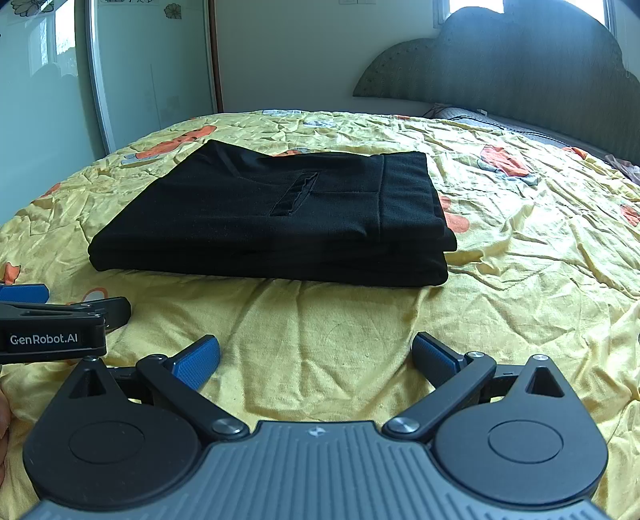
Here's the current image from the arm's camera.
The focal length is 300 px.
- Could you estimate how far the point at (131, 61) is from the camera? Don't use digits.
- seventy-six centimetres
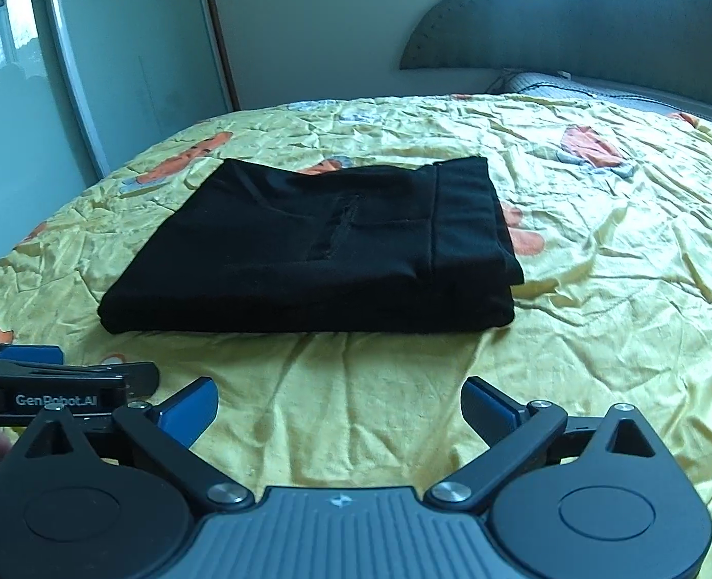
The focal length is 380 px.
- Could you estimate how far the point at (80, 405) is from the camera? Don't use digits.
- twelve centimetres
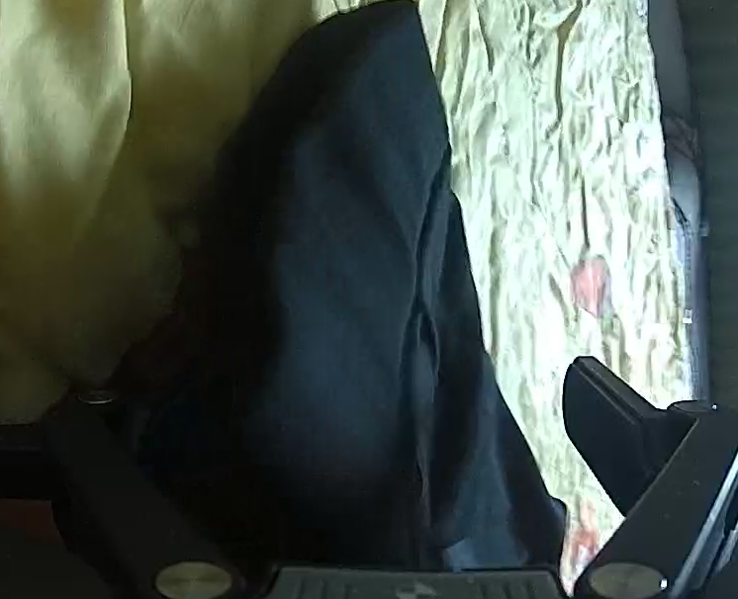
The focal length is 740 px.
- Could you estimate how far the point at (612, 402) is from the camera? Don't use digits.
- twelve centimetres
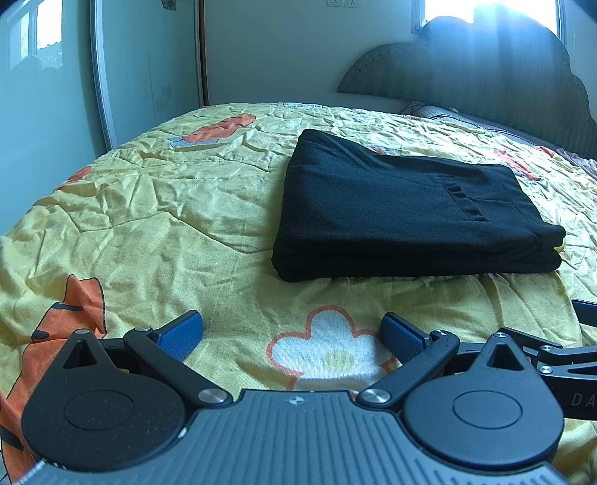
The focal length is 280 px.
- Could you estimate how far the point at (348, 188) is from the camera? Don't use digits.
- twenty-one centimetres
